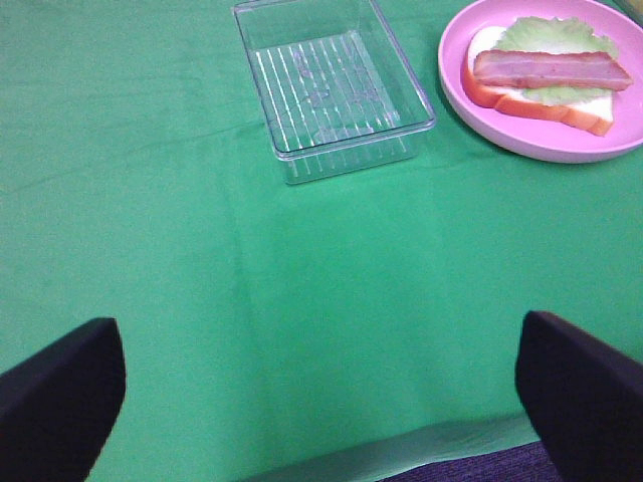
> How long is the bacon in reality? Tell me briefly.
Approximately 13.1 cm.
